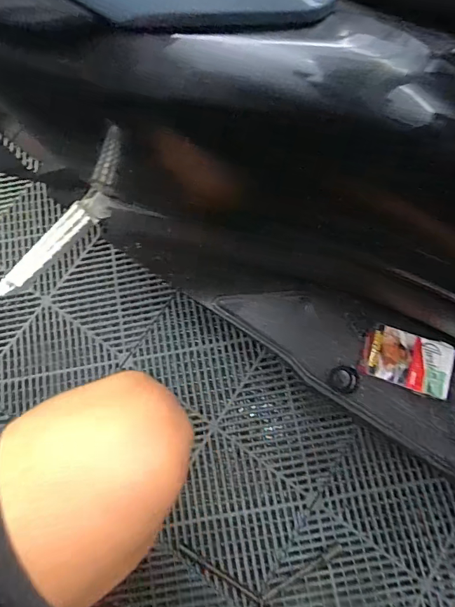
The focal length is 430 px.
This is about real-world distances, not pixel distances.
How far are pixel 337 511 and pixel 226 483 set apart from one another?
185mm

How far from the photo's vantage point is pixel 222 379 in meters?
0.78

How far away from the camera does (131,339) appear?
2.596ft

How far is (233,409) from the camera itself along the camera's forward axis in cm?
76.7

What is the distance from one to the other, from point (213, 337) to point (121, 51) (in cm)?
57.0

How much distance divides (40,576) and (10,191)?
79.5 cm

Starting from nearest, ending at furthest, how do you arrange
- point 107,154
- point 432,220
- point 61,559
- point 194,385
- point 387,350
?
point 61,559 < point 107,154 < point 387,350 < point 432,220 < point 194,385

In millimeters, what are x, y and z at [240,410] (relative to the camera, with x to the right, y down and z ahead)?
(21, 188, 767)

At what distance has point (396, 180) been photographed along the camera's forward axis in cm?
75.3

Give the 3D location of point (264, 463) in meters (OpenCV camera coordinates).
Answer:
(0.061, 0.271, 0.744)

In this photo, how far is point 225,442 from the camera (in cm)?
75.3

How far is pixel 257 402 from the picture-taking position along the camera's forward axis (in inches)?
30.39

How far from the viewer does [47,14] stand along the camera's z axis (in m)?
0.19

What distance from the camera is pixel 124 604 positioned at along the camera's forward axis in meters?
0.69

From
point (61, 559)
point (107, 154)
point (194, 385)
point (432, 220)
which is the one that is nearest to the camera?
point (61, 559)

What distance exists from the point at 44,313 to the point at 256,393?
0.43 metres

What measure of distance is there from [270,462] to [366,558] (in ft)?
0.67

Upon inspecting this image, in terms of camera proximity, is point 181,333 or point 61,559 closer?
point 61,559

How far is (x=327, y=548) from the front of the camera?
71.3 centimetres

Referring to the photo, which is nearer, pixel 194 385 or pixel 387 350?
pixel 387 350

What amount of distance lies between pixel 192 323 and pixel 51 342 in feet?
0.88

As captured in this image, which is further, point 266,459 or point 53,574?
point 266,459

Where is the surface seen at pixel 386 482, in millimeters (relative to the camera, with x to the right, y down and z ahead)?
(258, 293, 735)
